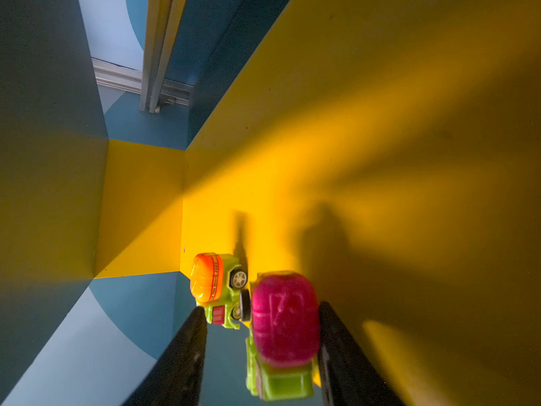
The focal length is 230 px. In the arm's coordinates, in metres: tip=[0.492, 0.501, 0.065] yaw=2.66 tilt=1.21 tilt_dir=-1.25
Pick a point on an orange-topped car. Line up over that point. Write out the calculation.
Orange-topped car: at (210, 281)
Spot straight below the gripper: (255, 320)
Error right in the picture ≈ -0.066 m
Error up in the picture ≈ 0.007 m
Picture right, in the arm's axes = (cos(yaw), sin(yaw)) = (cos(2.66), sin(2.66)) = (-0.886, 0.463)
Picture up, in the arm's axes = (-sin(yaw), cos(yaw)) = (-0.463, -0.886)
Move = error right * picture right + error up * picture up = -0.066 * (-0.886, 0.463) + 0.007 * (-0.463, -0.886) = (0.055, -0.037) m
New position = tip + move = (0.492, 0.501) + (0.055, -0.037) = (0.547, 0.464) m
Distance to move = sqrt(0.055^2 + (-0.037)^2) = 0.066 m
Lined up before moving (within 0.02 m)? 0.066 >= 0.02, so no
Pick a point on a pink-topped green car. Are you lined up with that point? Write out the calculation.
Pink-topped green car: at (286, 317)
Spot straight below the gripper: (255, 320)
Error right in the picture ≈ 0.015 m
Error up in the picture ≈ 0.003 m
Picture right, in the arm's axes = (cos(yaw), sin(yaw)) = (cos(2.66), sin(2.66)) = (-0.886, 0.463)
Picture up, in the arm's axes = (-sin(yaw), cos(yaw)) = (-0.463, -0.886)
Move = error right * picture right + error up * picture up = 0.015 * (-0.886, 0.463) + 0.003 * (-0.463, -0.886) = (-0.015, 0.004) m
New position = tip + move = (0.492, 0.501) + (-0.015, 0.004) = (0.477, 0.505) m
Distance to move = sqrt((-0.015)^2 + 0.004^2) = 0.016 m
Lined up (within 0.02 m)? 0.016 < 0.02, so yes
